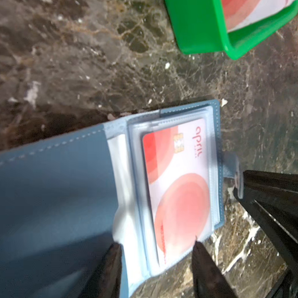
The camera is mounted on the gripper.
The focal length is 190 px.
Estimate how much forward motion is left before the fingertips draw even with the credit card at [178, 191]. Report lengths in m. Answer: About 0.035 m.
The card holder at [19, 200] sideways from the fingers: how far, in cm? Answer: Should be 5.2 cm left.
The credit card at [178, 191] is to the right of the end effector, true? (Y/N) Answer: Y.
